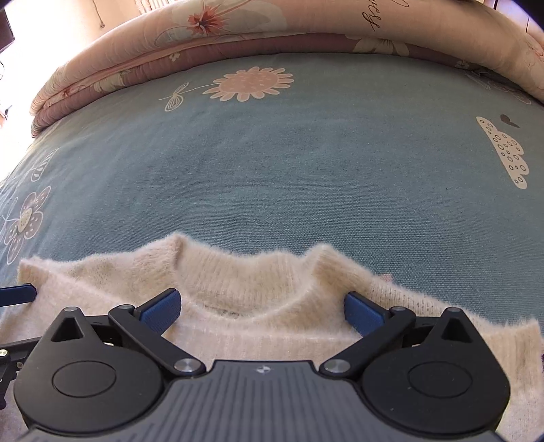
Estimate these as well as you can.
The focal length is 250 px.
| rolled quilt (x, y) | (238, 37) |
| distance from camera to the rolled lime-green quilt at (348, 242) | Rolled lime-green quilt not visible. |
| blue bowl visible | No. |
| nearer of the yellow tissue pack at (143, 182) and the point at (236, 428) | Can't see any yellow tissue pack. |
